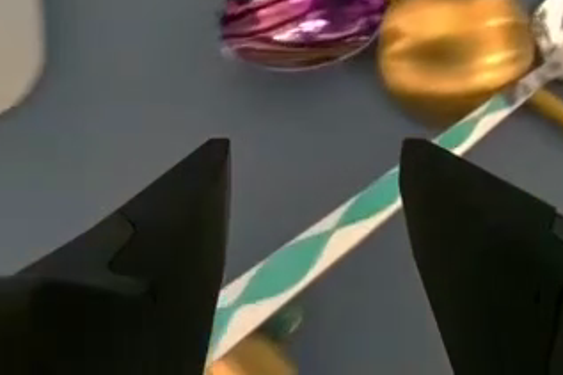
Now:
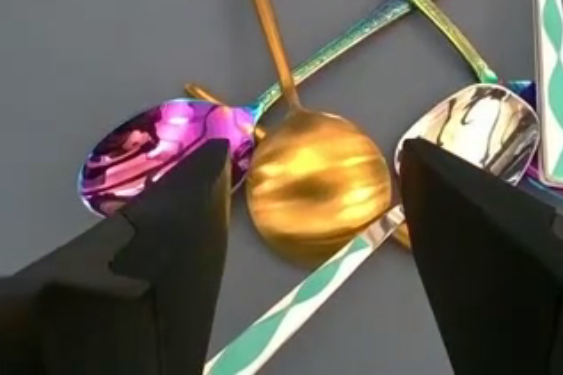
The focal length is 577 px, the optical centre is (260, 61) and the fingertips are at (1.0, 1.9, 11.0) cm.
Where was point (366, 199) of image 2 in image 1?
[504, 63]
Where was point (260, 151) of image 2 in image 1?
[393, 8]
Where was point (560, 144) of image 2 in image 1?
out of view
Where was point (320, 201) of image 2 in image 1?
[453, 63]
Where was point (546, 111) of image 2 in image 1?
out of view
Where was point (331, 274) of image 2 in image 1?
[465, 134]
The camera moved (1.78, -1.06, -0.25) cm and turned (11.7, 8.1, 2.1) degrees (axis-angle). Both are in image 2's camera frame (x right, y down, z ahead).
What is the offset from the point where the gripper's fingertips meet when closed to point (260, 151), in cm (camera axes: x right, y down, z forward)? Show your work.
In image 1: (393, 8)
Lens distortion: small
Without the rotation = (393, 8) rotated by (-11.7, -8.1, -2.1) degrees = (309, 123)
Disparity in x = 309 − 260 = 49 px
Pixels from centre = 309 − 260 = 49 px
Depth = (focal length × move right − pixels from centre × move ahead) / disparity = (577 × 1.78 − 49 × (-0.25)) / 49 = (1027.06 − (-12.25)) / 49 = 1039.31 / 49 = 21.2 cm
Right of the camera = (x − centre x) × depth / focal length = (260 − 260) × 21.2 / 577 = 0.0 cm
Down from the camera = (y − centre y) × depth / focal length = (151 − 61) × 21.2 / 577 = 3.3 cm
Offset = (right, down, depth) − fingertips = (0.0, 3.3, 21.2) − (1.0, 1.9, 11.0) = (-1.0, 1.4, 10.2) cm
Between the fingers? no
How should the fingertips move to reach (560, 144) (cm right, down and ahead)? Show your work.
In image 1: out of view, so can't triangulate
Depth by eye ≈ 20.4 cm
Right of the camera = (x − centre x) × depth / focal length = (560 − 260) × 20.4 / 577 = 10.6 cm
Down from the camera = (y − centre y) × depth / focal length = (144 − 61) × 20.4 / 577 = 2.9 cm
Offset = (right, down, depth) − fingertips = (10.6, 2.9, 20.4) − (1.0, 1.9, 11.0) = (9.6, 1.0, 9.4) cm
Between the fingers? no
